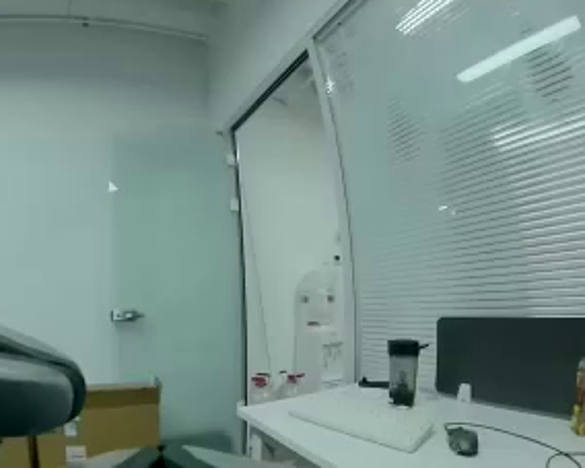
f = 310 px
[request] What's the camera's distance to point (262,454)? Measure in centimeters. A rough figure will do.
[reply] 78 centimeters.
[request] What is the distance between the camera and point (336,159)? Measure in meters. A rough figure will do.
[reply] 1.50 meters.
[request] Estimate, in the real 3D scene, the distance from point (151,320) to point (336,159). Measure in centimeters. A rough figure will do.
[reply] 148 centimeters.
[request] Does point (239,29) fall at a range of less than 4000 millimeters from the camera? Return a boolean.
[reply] True
